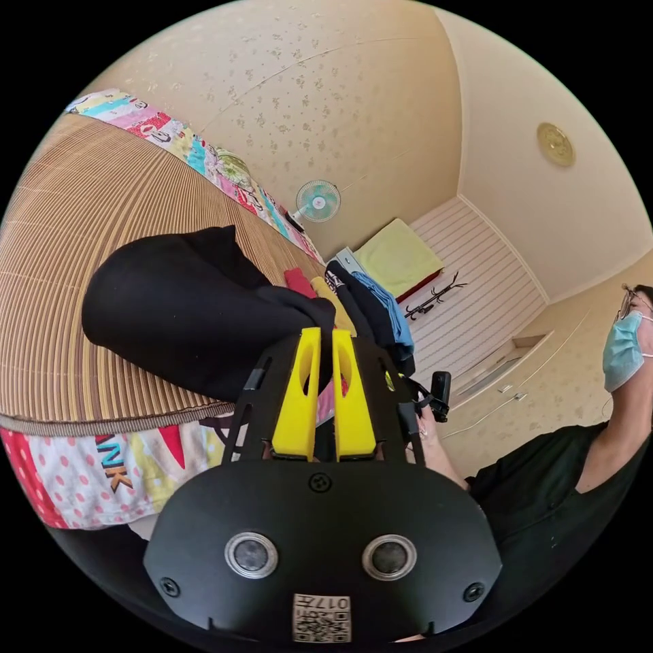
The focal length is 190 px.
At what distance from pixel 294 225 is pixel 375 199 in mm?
1294

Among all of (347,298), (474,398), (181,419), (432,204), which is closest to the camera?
(181,419)

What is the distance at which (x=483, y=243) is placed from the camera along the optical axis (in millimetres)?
2425

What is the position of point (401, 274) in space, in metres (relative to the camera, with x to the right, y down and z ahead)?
(0.993, -0.832, 2.505)

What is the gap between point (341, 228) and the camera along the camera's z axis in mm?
2337

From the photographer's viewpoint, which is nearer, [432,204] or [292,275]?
[292,275]

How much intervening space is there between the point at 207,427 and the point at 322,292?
55.8 cm

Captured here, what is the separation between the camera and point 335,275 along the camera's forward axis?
70.5 cm

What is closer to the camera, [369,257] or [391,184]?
[391,184]

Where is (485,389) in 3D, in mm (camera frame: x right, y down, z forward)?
(1566, 560, 1518)

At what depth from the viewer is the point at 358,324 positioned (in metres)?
0.648

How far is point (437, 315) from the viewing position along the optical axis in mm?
2622

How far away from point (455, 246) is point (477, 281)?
692 mm

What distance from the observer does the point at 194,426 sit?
0.177m

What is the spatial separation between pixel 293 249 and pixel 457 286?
8.679 feet

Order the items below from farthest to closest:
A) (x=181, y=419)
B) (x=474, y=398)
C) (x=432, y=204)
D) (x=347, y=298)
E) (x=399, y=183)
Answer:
(x=432, y=204), (x=399, y=183), (x=474, y=398), (x=347, y=298), (x=181, y=419)

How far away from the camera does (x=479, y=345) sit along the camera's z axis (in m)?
2.396

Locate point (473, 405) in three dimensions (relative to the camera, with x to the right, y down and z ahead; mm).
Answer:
(1303, 656, 1396)

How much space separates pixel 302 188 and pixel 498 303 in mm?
3159

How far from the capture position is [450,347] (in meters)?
2.537

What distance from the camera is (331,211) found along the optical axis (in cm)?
156.4

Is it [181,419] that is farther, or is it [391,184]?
[391,184]

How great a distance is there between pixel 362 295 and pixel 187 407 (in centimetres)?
60.5
